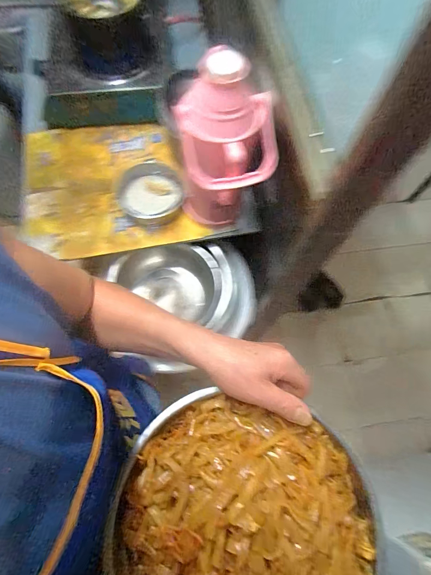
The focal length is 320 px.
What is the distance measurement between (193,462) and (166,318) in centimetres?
15.2

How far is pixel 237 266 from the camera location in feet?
3.302

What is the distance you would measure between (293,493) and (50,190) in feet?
2.825

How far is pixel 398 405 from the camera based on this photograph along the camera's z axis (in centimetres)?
147.6

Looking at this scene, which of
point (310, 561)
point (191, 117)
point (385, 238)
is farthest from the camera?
point (385, 238)

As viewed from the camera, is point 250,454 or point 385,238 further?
point 385,238

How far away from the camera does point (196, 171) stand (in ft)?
1.881

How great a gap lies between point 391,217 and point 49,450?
1965 mm

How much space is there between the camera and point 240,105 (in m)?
0.520

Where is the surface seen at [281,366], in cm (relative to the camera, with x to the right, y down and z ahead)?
(6.7, 8.1, 32.4)

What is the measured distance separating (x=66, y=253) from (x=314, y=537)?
2.392 ft

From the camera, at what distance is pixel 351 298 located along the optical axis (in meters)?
1.680

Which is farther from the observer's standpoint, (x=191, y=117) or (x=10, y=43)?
(x=10, y=43)

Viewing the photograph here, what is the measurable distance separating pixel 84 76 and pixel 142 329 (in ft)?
2.628

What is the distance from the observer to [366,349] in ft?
5.280

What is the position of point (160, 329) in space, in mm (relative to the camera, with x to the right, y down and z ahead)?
(-63, 49, 366)

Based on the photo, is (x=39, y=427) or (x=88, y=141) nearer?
(x=39, y=427)

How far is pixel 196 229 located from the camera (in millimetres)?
793

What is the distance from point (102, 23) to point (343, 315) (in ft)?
5.003

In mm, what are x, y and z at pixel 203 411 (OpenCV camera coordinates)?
(-13, 140, 358)

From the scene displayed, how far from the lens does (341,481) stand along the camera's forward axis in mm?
338

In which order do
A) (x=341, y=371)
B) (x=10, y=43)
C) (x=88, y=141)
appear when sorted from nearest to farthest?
(x=88, y=141), (x=10, y=43), (x=341, y=371)

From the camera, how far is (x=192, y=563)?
28.8 cm
